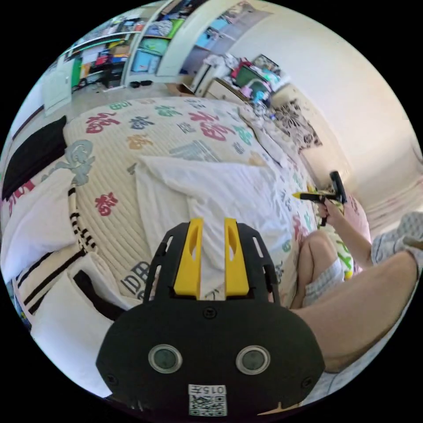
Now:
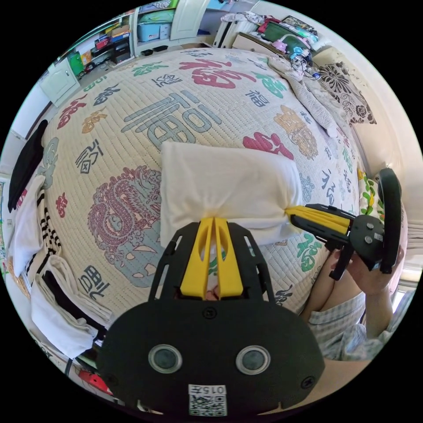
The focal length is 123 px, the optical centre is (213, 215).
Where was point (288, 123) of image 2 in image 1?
[256, 163]
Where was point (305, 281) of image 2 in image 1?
[289, 262]
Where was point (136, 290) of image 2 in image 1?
hidden
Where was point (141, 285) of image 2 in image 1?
hidden
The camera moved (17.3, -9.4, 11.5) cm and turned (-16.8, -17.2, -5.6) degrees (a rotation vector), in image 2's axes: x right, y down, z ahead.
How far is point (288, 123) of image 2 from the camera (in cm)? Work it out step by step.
Same point in image 1: (256, 163)
Lens distortion: too large to triangulate
Depth by eye ≈ 28.7 cm
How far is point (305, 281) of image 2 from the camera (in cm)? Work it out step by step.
Same point in image 1: (289, 262)
Lens distortion: too large to triangulate
Depth by eye ≈ 29.1 cm
